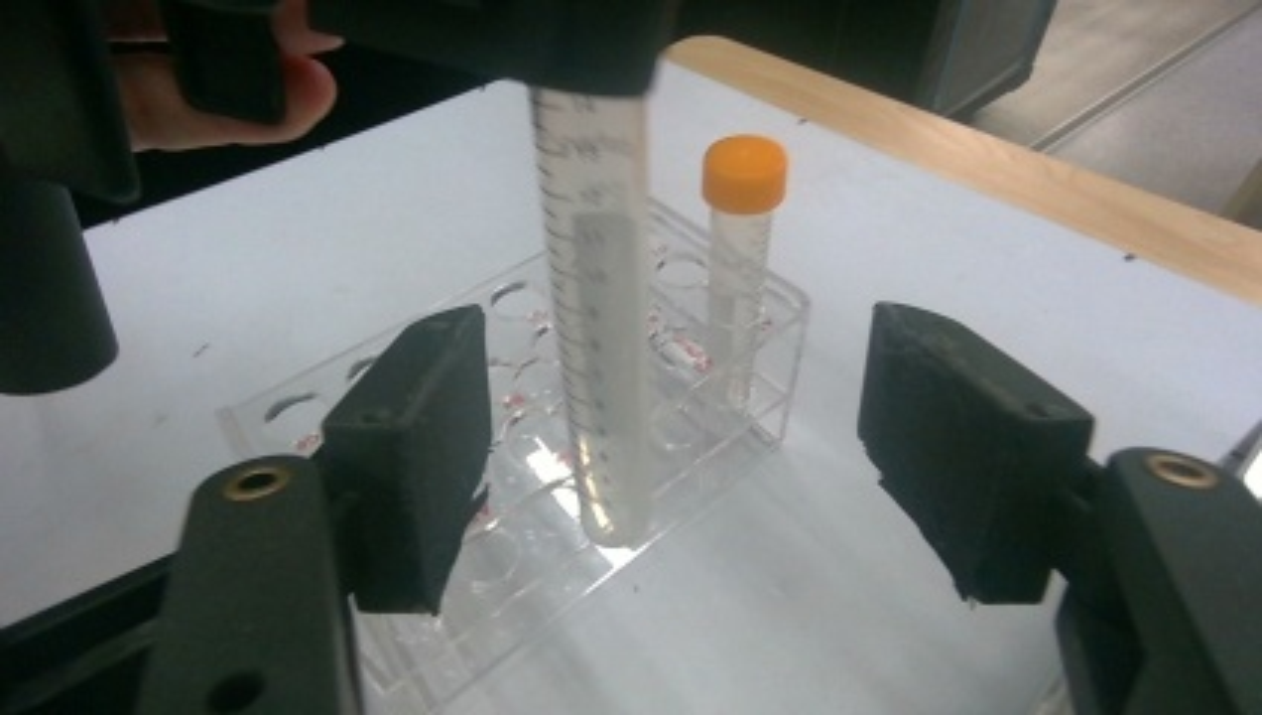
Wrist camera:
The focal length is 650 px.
Operator: Am I right that the orange cap is wider than 3.7 cm?
Options: Yes | No
Robot: No
